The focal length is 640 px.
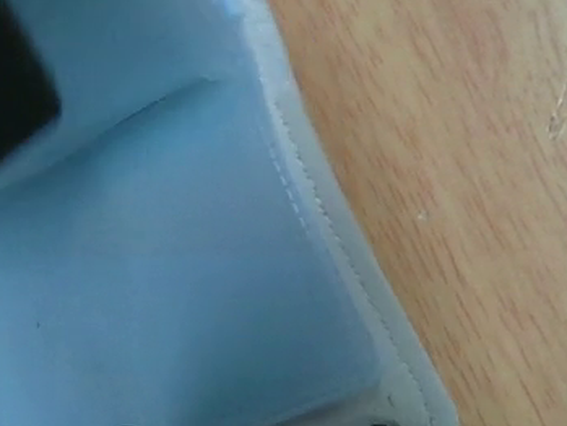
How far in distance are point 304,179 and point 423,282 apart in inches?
0.95

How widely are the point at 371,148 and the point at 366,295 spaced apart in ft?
0.074

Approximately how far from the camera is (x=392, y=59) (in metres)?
0.099

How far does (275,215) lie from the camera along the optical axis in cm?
10.2

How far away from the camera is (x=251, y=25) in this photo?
0.106 m

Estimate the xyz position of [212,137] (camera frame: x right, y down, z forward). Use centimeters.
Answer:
(-1.2, -1.2, 10.5)

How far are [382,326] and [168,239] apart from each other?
38mm

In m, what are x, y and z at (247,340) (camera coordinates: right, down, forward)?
(-0.006, 0.021, 0.102)

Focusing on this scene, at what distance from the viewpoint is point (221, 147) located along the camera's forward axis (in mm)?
104

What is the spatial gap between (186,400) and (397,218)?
46 mm

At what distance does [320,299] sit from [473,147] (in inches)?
1.27

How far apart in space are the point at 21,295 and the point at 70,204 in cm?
2.0

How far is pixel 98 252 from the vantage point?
110 mm

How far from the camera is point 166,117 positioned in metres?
0.106

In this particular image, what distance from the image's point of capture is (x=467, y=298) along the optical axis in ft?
0.308

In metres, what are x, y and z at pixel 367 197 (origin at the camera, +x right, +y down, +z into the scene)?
(0.013, -0.002, 0.100)

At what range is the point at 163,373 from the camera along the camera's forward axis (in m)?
0.106

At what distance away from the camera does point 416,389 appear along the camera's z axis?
9.5cm
